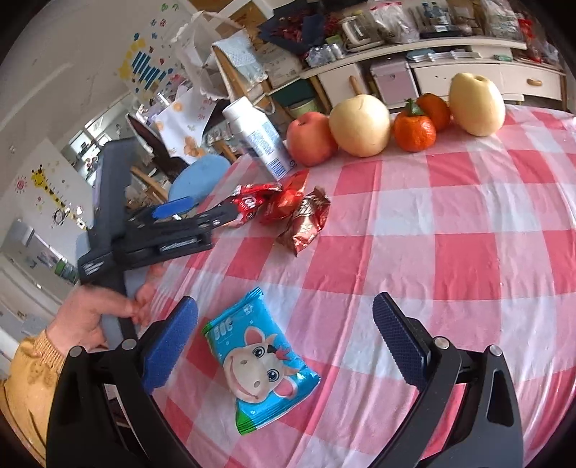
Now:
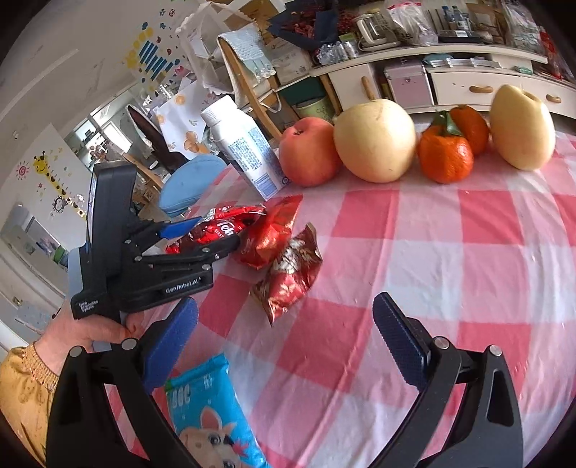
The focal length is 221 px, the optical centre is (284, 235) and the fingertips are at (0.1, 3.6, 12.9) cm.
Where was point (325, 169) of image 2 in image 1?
[325, 150]
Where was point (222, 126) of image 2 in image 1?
[241, 120]
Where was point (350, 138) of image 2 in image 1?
[342, 124]
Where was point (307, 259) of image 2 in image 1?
[319, 203]
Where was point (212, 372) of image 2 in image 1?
[250, 302]
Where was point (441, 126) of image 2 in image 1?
[408, 110]
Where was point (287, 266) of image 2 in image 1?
[305, 211]
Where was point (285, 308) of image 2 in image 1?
[305, 244]
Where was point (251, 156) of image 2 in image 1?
[265, 144]
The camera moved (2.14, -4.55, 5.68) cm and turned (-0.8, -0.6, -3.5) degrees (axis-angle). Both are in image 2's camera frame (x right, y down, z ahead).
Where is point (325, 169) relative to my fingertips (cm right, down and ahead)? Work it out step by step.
Same point in image 1: (325, 150)
Lens distortion: too large to triangulate
Depth ≈ 21.7 cm
Right of the camera ≈ 4.2 cm
Down from the camera ≈ -6.7 cm
Offset = (right, down, depth) - fingertips = (4.2, -6.7, 21.7) - (0.1, 3.6, 12.9) = (4.1, -10.3, 8.8) cm
Is that point where the fingertips would close? no
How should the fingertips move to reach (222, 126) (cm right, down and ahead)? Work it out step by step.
Same point in image 1: (241, 120)
Lens distortion: too large to triangulate
Depth ≈ 20.9 cm
Right of the camera ≈ -6.7 cm
Down from the camera ≈ -11.6 cm
Offset = (right, down, depth) - fingertips = (-6.7, -11.6, 20.9) - (0.1, 3.6, 12.9) = (-6.8, -15.2, 8.0) cm
Is that point where the fingertips would close? no
